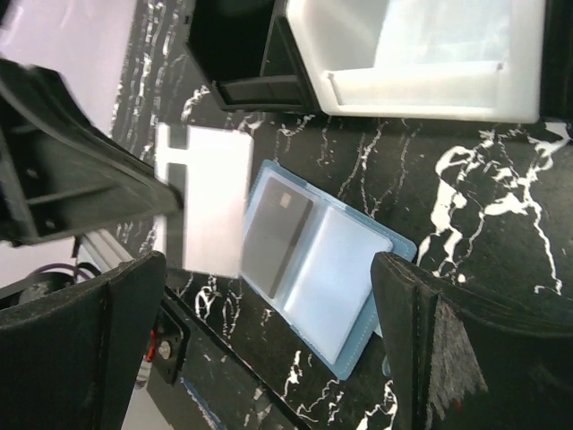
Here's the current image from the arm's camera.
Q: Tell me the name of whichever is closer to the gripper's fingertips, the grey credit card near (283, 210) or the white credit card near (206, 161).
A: the white credit card
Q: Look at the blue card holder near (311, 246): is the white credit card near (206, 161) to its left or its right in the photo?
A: left
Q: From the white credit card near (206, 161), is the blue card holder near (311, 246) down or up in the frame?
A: down
